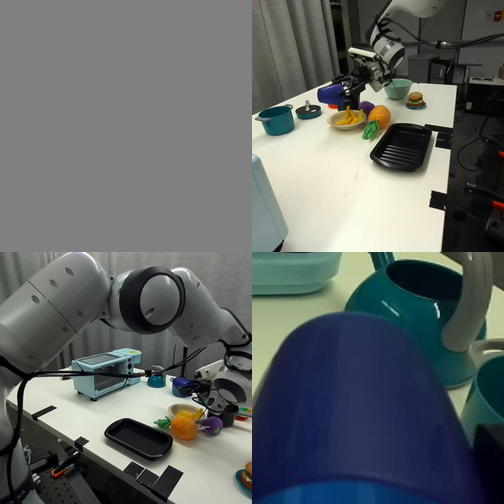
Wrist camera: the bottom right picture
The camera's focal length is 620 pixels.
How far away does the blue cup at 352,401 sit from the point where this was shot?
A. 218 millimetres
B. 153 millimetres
B
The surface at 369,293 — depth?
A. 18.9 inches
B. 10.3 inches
A
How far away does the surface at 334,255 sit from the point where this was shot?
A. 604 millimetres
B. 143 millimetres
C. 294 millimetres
A
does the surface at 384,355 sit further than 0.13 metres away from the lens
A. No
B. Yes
B
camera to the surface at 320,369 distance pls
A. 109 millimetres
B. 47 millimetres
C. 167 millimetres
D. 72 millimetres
C
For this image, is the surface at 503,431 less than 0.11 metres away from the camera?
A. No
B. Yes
A
